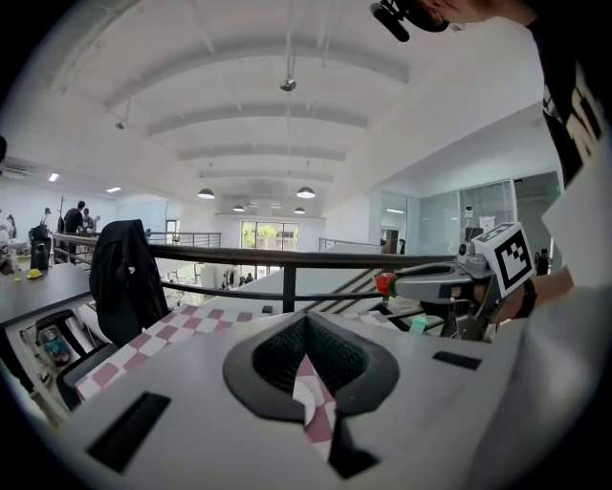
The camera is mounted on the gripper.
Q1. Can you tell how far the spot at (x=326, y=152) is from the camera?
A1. 383.4 centimeters

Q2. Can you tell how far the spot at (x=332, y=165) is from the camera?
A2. 422.7 centimeters

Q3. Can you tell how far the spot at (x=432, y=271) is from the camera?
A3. 18.4 centimeters

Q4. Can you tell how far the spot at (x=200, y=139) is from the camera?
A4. 287.0 centimeters

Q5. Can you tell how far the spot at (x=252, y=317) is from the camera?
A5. 56.5 centimeters

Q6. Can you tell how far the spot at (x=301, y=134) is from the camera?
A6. 307.0 centimeters

